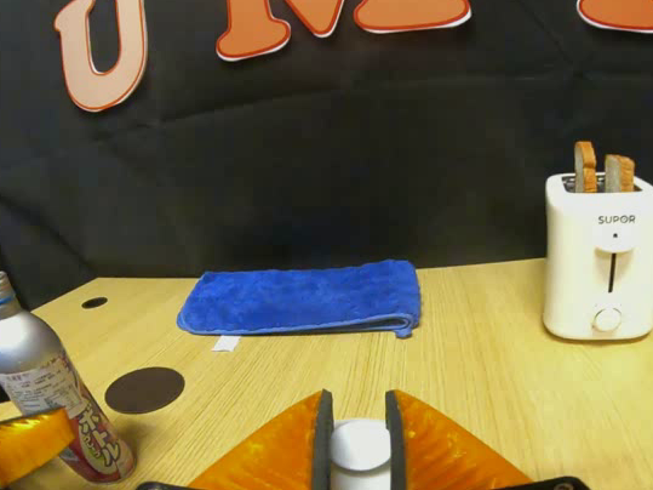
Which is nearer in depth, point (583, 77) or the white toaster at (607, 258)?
the white toaster at (607, 258)

